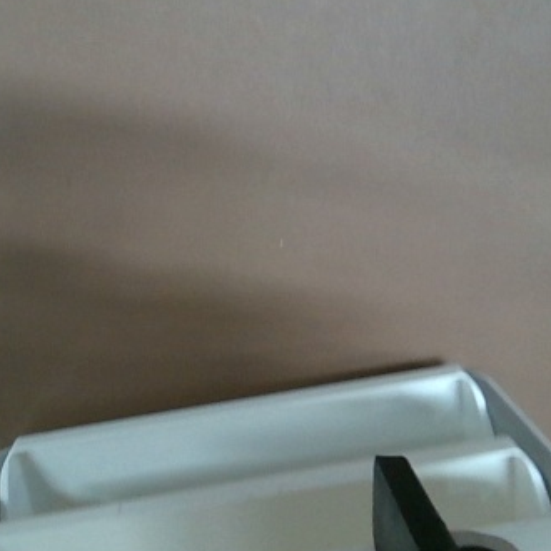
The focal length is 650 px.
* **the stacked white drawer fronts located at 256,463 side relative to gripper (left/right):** Right.
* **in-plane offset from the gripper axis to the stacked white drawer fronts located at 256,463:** Right by 1.0 inches, down by 3.2 inches.
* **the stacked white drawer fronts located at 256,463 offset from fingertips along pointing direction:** 7.2 inches.
